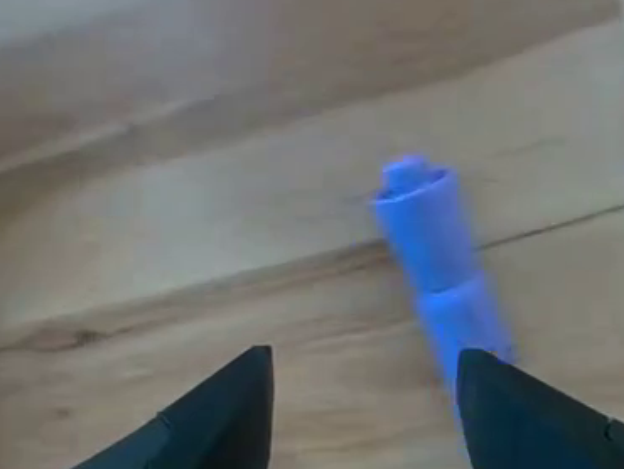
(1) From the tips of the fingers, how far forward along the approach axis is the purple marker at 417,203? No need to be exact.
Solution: 2 cm
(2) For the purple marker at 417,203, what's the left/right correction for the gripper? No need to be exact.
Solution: Right 1 cm
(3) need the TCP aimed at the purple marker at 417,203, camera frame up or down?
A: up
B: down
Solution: A: up
